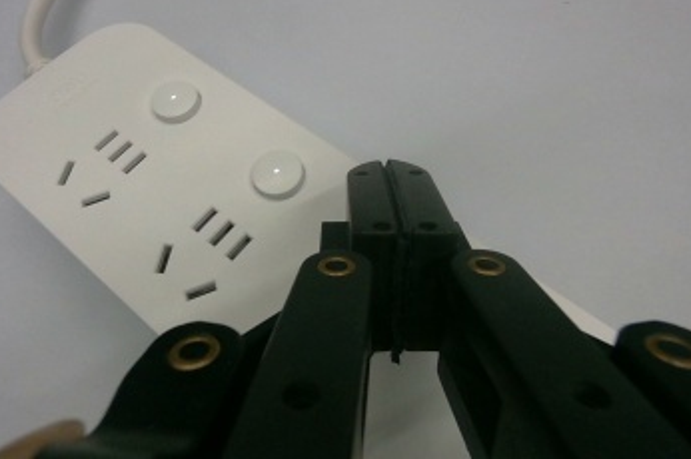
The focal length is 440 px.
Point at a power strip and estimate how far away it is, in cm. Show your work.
Location: (180, 184)
Opposite edges: (90, 267), (227, 80)
Apparent span = √((227 − 90)² + (267 − 80)²) = 232 px
Actual span ≈ 6.9 cm
Distance from the camera = focal length × actual span ÷ apparent span = 440 × 6.9 ÷ 232 = 13.1 cm
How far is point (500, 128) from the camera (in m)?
0.165
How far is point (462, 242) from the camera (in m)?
0.086
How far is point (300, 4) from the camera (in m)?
0.200
